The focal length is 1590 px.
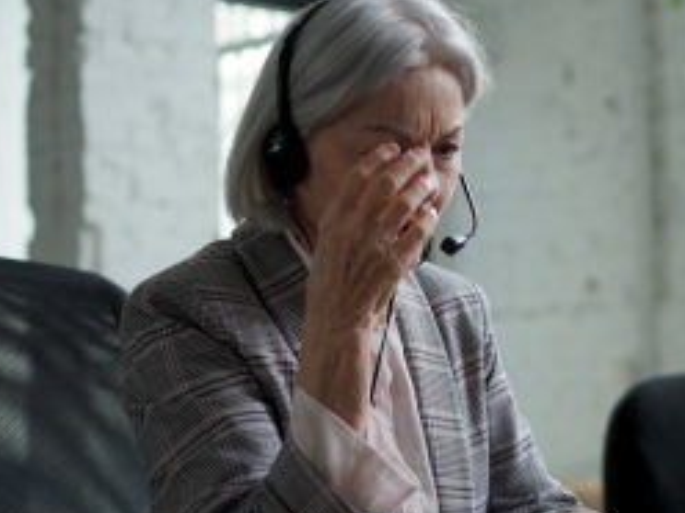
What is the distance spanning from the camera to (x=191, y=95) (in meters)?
3.54

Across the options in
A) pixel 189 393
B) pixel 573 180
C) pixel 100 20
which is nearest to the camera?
pixel 189 393

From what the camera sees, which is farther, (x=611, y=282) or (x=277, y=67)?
(x=611, y=282)

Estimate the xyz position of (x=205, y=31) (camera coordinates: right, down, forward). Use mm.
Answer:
(-301, -500, 3584)

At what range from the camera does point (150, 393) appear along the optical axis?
1.33 metres

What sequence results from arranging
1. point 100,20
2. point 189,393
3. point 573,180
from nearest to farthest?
point 189,393
point 100,20
point 573,180

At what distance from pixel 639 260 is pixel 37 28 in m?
1.49

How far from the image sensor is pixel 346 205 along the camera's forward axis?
1.28 meters

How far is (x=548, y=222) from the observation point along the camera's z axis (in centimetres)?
409

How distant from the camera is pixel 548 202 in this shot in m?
4.09

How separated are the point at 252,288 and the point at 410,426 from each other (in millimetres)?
194

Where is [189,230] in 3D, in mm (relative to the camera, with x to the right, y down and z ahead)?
(-331, -57, 3520)

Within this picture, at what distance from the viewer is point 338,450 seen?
1123 millimetres

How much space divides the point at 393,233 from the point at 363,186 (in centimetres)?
5

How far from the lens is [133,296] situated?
1.42 meters

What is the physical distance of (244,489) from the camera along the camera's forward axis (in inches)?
48.5

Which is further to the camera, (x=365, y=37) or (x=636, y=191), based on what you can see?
(x=636, y=191)

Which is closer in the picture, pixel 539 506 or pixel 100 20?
pixel 539 506

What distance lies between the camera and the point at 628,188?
151 inches

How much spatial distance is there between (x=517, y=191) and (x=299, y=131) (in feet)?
9.00

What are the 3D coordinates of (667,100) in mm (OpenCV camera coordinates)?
(776, -375, 3750)

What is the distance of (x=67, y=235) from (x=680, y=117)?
144 centimetres

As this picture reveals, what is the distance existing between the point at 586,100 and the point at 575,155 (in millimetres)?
144
